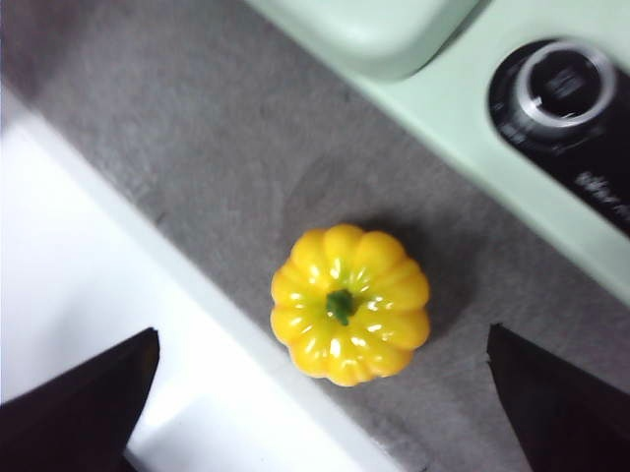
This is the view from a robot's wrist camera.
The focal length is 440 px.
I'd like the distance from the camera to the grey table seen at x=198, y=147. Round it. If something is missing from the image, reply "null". Around 28 cm.
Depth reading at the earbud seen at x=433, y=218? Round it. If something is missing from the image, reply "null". null
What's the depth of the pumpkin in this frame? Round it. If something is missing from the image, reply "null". Around 21 cm.
